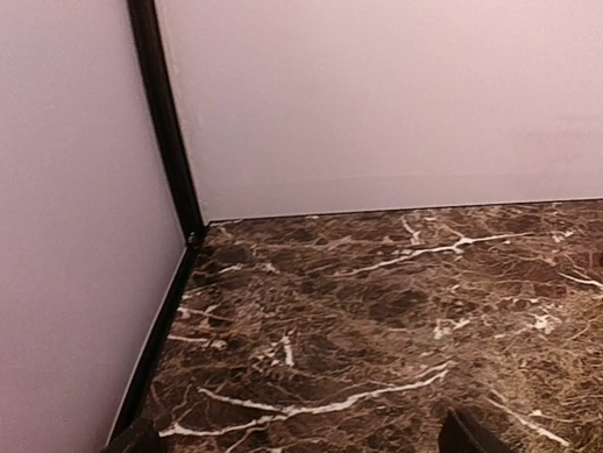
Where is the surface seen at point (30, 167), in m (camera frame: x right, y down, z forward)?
(-0.220, -0.049, 0.272)

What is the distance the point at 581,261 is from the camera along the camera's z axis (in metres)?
0.42

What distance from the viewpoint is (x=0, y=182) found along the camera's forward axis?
0.23 metres

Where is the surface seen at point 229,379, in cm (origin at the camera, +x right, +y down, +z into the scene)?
(-6.6, 14.1, 34.8)

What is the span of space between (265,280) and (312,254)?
0.232ft

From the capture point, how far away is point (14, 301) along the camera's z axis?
24.0 centimetres

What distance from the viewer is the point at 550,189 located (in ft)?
1.88

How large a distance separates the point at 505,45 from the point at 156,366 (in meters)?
0.59

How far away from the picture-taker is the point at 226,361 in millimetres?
367

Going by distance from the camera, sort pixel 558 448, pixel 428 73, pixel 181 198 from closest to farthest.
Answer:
pixel 558 448
pixel 428 73
pixel 181 198

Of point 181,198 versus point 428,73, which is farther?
point 181,198

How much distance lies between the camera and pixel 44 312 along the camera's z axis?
0.27 m

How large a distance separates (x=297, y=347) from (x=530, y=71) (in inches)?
19.22

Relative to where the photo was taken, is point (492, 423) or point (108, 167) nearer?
point (492, 423)

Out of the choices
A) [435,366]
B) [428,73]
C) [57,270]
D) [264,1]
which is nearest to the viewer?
[57,270]

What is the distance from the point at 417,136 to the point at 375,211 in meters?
0.13

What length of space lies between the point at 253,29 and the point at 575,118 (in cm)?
50.0

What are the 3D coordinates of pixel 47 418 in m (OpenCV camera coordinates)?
(-0.203, 0.154, 0.248)

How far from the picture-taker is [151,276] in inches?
19.14

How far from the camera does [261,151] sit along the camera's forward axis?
56.7 centimetres

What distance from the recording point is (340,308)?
0.42m

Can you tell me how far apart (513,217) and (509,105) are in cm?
16.3

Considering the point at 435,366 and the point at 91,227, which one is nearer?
the point at 435,366
